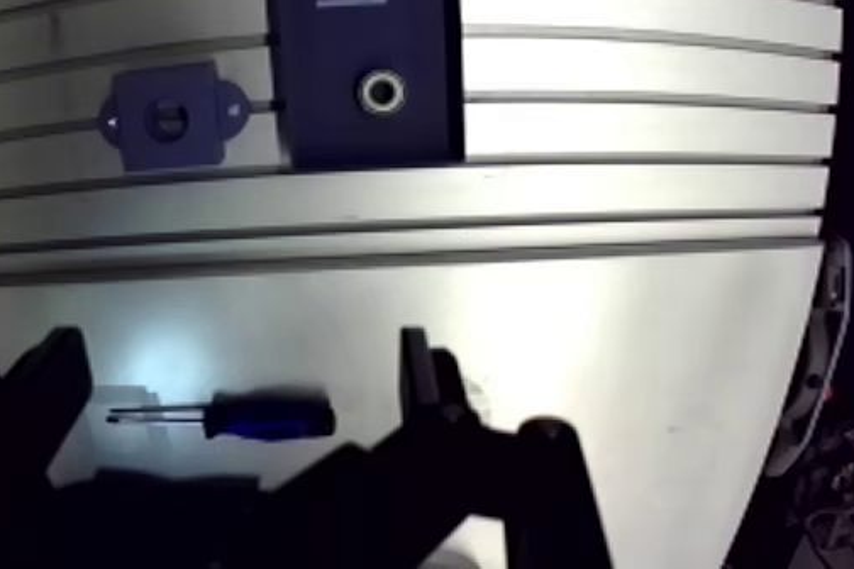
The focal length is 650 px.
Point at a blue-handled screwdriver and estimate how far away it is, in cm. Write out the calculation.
Position in the image: (244, 419)
Endpoints: (220, 392), (220, 436)
Size in pixels = 436 − 392 = 44 px
True size ≈ 3.9 cm
Depth = focal length × true size / size in pixels = 650 × 3.9 / 44 = 57.6 cm
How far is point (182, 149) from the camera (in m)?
0.459
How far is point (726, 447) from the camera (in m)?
0.588
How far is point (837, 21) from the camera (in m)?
0.430
